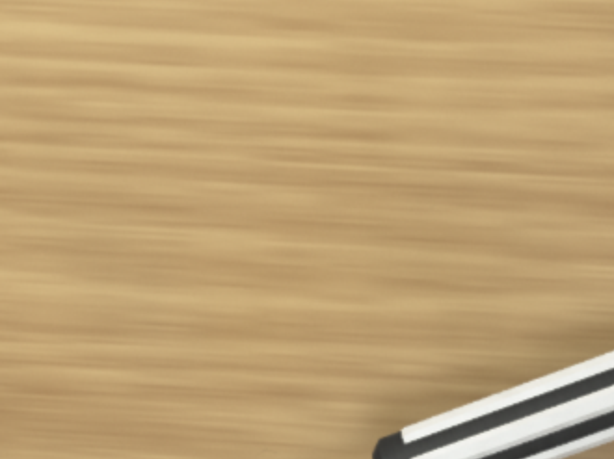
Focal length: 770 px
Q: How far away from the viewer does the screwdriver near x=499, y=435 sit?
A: 0.194 m or so.
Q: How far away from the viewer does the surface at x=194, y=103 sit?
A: 0.203 m or so.
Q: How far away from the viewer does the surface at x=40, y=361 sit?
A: 0.219 m or so.
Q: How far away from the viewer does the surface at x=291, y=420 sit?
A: 0.218 m or so.
